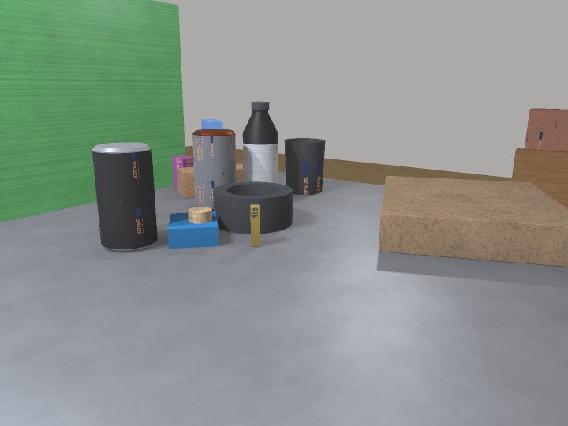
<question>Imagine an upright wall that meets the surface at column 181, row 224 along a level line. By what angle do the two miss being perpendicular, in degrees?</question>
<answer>Approx. 1 deg</answer>
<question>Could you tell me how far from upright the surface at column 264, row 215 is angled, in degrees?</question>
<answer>Approx. 0 deg</answer>
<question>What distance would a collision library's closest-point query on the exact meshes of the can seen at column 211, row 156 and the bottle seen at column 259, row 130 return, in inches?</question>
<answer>Approx. 0.9 in</answer>
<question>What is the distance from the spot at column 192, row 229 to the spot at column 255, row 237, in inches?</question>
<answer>Approx. 3.0 in</answer>
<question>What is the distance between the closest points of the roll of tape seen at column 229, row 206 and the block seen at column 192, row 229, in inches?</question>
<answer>Approx. 0.2 in</answer>
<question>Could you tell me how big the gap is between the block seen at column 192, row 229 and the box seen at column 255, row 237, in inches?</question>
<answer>Approx. 1.5 in</answer>
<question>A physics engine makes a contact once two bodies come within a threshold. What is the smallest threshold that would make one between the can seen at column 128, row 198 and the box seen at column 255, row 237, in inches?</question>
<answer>Approx. 4.5 in</answer>
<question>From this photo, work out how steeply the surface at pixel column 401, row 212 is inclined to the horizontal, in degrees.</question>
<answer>Approx. 2 deg</answer>
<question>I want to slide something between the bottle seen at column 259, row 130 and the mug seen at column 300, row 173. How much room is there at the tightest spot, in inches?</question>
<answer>Approx. 1.6 in</answer>
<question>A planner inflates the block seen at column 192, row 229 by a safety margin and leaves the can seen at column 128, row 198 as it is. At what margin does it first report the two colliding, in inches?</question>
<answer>Approx. 0.6 in</answer>
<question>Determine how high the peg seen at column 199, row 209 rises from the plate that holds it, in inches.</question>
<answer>Approx. 0.5 in</answer>
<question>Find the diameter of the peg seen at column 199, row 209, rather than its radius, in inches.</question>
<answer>Approx. 1.2 in</answer>
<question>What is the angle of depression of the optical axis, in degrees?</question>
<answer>Approx. 15 deg</answer>
